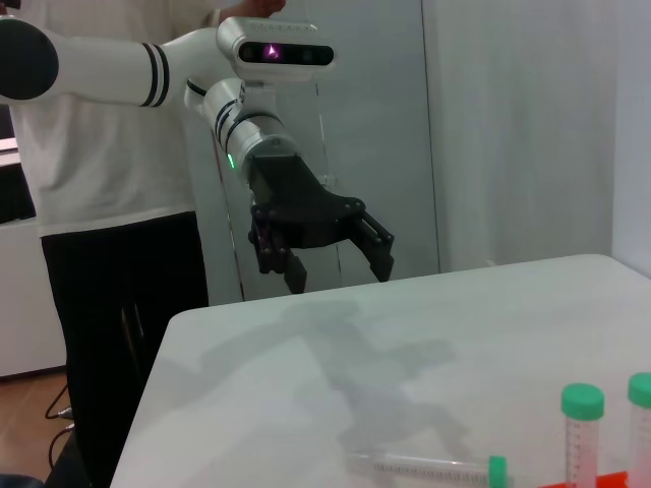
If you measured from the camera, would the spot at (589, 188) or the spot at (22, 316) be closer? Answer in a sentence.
Between the spot at (589, 188) and the spot at (22, 316), the one that comes first in depth is the spot at (589, 188).
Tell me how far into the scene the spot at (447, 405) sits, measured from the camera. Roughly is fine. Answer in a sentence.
From where the picture was taken, the spot at (447, 405) is about 0.6m away.
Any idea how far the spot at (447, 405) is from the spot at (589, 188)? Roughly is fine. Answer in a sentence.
The Euclidean distance from the spot at (447, 405) to the spot at (589, 188) measures 0.7m.
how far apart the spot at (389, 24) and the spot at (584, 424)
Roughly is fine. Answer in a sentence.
The distance of the spot at (389, 24) from the spot at (584, 424) is about 1.9m.
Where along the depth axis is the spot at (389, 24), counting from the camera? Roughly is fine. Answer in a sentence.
The spot at (389, 24) sits 2.0m from the camera.
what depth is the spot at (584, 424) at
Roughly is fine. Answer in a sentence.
The spot at (584, 424) has a depth from the camera of 0.3m.
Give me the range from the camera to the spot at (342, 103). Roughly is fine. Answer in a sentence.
The range from the camera to the spot at (342, 103) is 2.1m.
